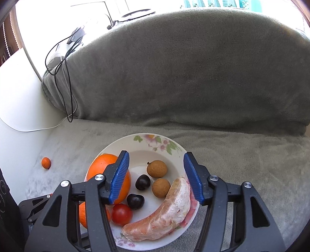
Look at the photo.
Relative to the camera, is the grey plush sofa seat at (243,156) nearer than the surface at (125,133)? Yes or no?
Yes

Are the camera and the surface at (220,88) separated by more than 400 millimetres? Yes or no?
No

Would you say the surface at (186,121) is behind the surface at (163,85), depth-wise, from the camera's view? Yes or no?
Yes

Could you estimate how far the surface at (194,51) is from the camera? No need to be exact. Write numbers in words.
One hundred thirty-one millimetres

What depth does the camera see the surface at (195,125) at? No need to be exact. Write numbers in words.
Two hundred twenty-six millimetres

Checking: how far is the surface at (199,114) from my camera right now? No need to be exact. Write numbers in words.
Two hundred ten millimetres

Quick check: how far is the surface at (163,85) from the grey plush sofa seat at (243,156)? No need to be exact. Write numbers in words.
One hundred seventy-five millimetres

